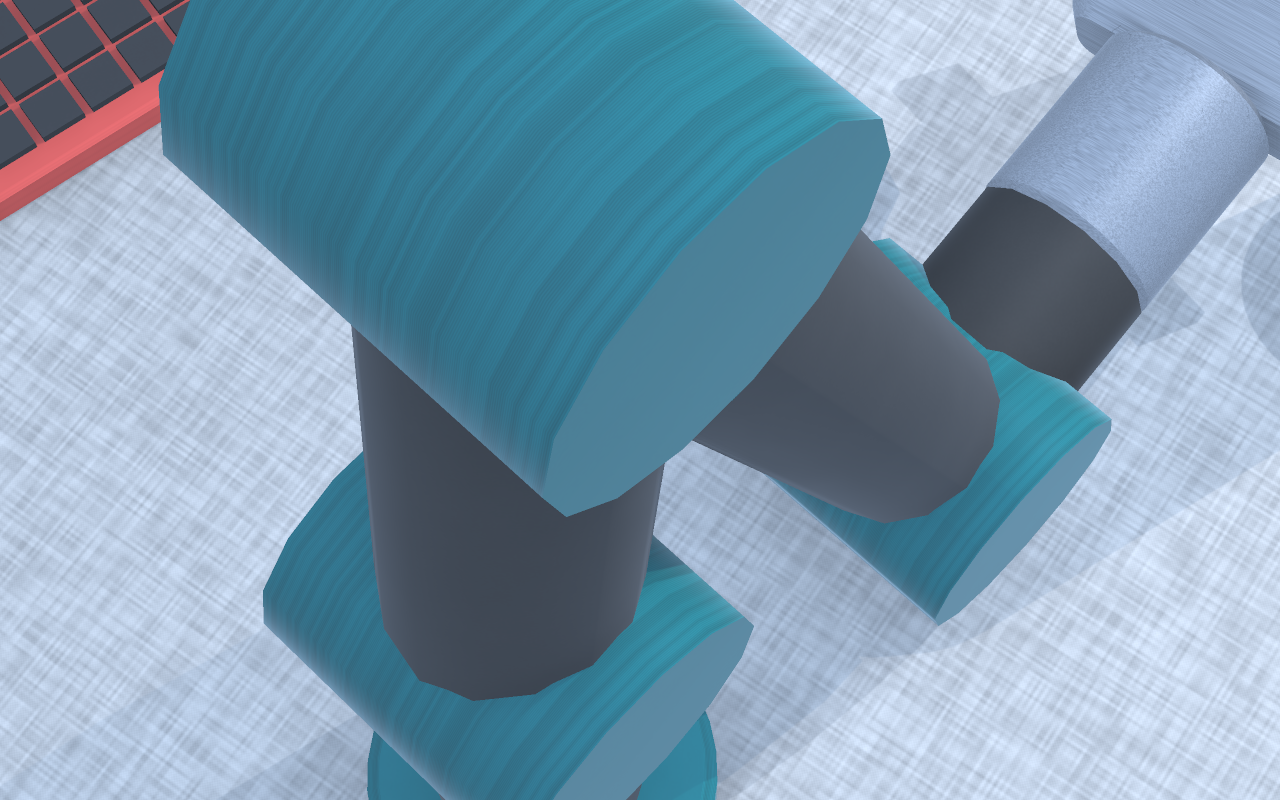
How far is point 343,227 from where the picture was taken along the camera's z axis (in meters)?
0.34

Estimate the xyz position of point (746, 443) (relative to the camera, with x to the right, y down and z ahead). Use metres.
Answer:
(0.022, 0.009, 0.492)

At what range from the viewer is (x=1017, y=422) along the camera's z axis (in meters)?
0.65

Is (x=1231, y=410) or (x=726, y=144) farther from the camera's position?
(x=1231, y=410)

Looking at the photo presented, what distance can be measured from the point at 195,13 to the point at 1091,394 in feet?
1.53

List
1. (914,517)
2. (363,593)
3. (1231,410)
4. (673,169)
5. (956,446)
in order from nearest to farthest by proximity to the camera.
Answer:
(673,169) < (363,593) < (956,446) < (914,517) < (1231,410)

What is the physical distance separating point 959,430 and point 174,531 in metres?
0.28

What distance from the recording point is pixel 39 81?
2.599 feet

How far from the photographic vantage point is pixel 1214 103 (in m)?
0.68

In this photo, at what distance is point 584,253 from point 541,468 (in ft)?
0.12

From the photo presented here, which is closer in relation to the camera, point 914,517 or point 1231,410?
point 914,517

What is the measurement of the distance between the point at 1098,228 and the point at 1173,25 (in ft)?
0.26

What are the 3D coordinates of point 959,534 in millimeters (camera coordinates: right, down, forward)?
(88, 37, 647)

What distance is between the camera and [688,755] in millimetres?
683

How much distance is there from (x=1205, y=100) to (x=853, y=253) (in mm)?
251

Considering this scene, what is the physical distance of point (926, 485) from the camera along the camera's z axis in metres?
0.61

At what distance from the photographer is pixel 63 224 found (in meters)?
0.79

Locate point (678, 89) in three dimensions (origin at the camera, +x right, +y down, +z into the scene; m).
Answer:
(0.005, -0.044, 0.332)

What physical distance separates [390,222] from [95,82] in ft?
1.58

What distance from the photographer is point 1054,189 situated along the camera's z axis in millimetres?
678

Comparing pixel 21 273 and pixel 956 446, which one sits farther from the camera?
pixel 21 273

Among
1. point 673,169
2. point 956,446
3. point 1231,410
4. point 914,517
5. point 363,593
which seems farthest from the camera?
point 1231,410

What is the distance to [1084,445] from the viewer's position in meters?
0.67
